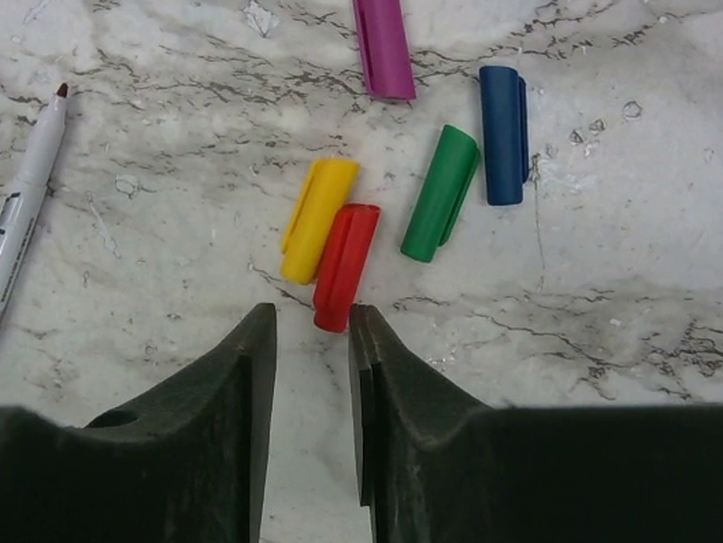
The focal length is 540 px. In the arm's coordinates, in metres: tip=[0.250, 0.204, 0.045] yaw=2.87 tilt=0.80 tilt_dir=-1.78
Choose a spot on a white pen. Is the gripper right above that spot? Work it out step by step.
White pen: at (8, 246)
Going straight down, the gripper lands at: (320, 299)
Offset right in the image ≈ -0.099 m
Offset up in the image ≈ 0.018 m
Image right, in the arm's axes = (cos(yaw), sin(yaw)) = (cos(2.87), sin(2.87)) = (-0.963, 0.268)
Image up, in the arm's axes = (-sin(yaw), cos(yaw)) = (-0.268, -0.963)
Move = offset right * image right + offset up * image up = -0.099 * (-0.963, 0.268) + 0.018 * (-0.268, -0.963) = (0.091, -0.044) m
New position = tip + move = (0.250, 0.204) + (0.091, -0.044) = (0.341, 0.160) m
Length of the move = sqrt(0.091^2 + (-0.044)^2) = 0.101 m
Lined up (within 0.02 m)? 0.101 >= 0.02, so no
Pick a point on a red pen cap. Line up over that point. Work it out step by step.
Red pen cap: at (352, 232)
Going straight down, the gripper lands at: (320, 299)
Offset right in the image ≈ 0.011 m
Offset up in the image ≈ 0.022 m
Image right, in the arm's axes = (cos(yaw), sin(yaw)) = (cos(2.87), sin(2.87)) = (-0.963, 0.268)
Image up, in the arm's axes = (-sin(yaw), cos(yaw)) = (-0.268, -0.963)
Move = offset right * image right + offset up * image up = 0.011 * (-0.963, 0.268) + 0.022 * (-0.268, -0.963) = (-0.016, -0.018) m
New position = tip + move = (0.250, 0.204) + (-0.016, -0.018) = (0.234, 0.186) m
Length of the move = sqrt((-0.016)^2 + (-0.018)^2) = 0.024 m
Lined up before moving (within 0.02 m)? 0.024 >= 0.02, so no
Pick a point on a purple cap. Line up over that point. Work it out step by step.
Purple cap: at (377, 8)
Going straight down, the gripper lands at: (320, 299)
Offset right in the image ≈ 0.018 m
Offset up in the image ≈ 0.087 m
Image right, in the arm's axes = (cos(yaw), sin(yaw)) = (cos(2.87), sin(2.87)) = (-0.963, 0.268)
Image up, in the arm's axes = (-sin(yaw), cos(yaw)) = (-0.268, -0.963)
Move = offset right * image right + offset up * image up = 0.018 * (-0.963, 0.268) + 0.087 * (-0.268, -0.963) = (-0.041, -0.079) m
New position = tip + move = (0.250, 0.204) + (-0.041, -0.079) = (0.209, 0.125) m
Length of the move = sqrt((-0.041)^2 + (-0.079)^2) = 0.089 m
Lined up before moving (within 0.02 m)? 0.089 >= 0.02, so no
